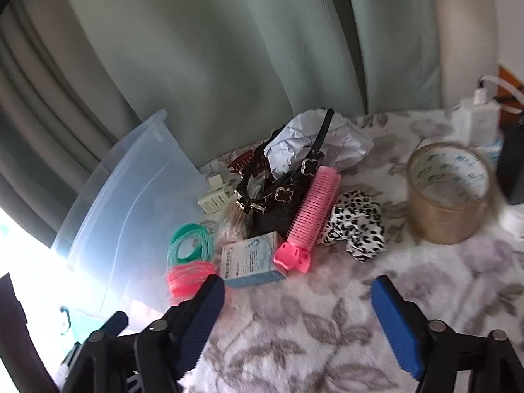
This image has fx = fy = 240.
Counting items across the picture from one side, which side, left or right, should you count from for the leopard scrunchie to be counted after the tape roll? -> Right
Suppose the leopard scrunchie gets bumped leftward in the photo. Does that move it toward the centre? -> Yes
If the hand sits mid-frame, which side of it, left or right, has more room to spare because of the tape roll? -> Left
